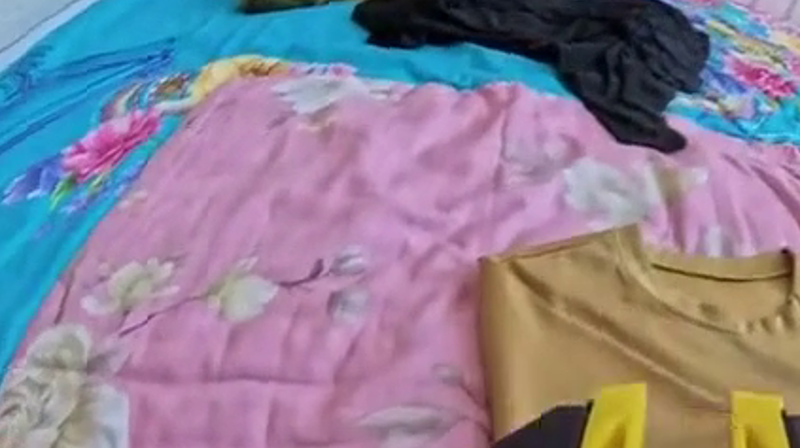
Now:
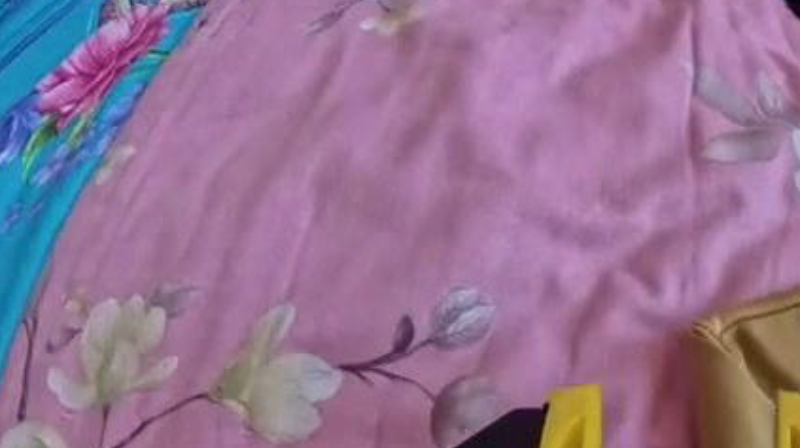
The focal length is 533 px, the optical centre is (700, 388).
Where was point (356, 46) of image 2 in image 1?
[295, 137]
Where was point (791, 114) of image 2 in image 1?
[565, 161]
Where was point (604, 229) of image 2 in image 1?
[436, 221]
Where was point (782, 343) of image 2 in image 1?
[541, 270]
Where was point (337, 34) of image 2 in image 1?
[282, 131]
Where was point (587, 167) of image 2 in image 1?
[429, 193]
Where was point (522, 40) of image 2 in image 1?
[396, 132]
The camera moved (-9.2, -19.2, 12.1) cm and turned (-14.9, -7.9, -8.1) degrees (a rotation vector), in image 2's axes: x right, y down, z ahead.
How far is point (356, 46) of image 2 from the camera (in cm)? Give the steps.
Match in image 1: (295, 137)
Lens distortion: too large to triangulate
Depth ≈ 25.4 cm
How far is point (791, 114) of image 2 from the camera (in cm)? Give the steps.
Match in image 1: (565, 161)
Lens distortion: too large to triangulate
Depth ≈ 33.5 cm
